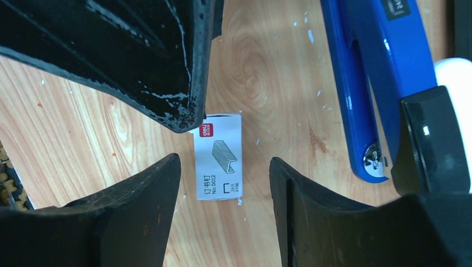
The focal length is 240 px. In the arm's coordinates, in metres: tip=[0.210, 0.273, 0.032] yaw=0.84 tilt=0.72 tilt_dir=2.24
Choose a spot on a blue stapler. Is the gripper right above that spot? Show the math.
Blue stapler: at (378, 78)
Where the gripper would land: (223, 160)
Offset right in the image ≈ 0.085 m
Offset up in the image ≈ 0.049 m
Image right, in the arm's axes = (cos(yaw), sin(yaw)) = (cos(0.84), sin(0.84)) = (0.667, 0.745)
Image up, in the arm's axes = (-sin(yaw), cos(yaw)) = (-0.745, 0.667)
Move = offset right × image right + offset up × image up = 0.085 × (0.667, 0.745) + 0.049 × (-0.745, 0.667) = (0.020, 0.096) m
Target = tip + move = (0.210, 0.273) + (0.020, 0.096) = (0.230, 0.369) m
Distance to move = √(0.020² + 0.096²) = 0.098 m
Lined up (within 0.02 m)? 0.098 ≥ 0.02, so no
